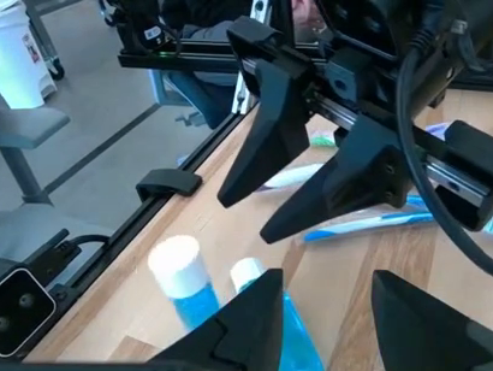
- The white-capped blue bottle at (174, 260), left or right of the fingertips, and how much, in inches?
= 2.5 to the left
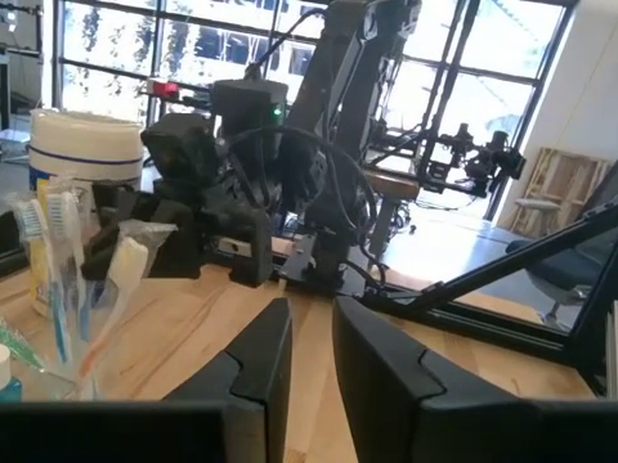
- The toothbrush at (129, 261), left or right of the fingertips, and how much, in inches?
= 3.6 to the left
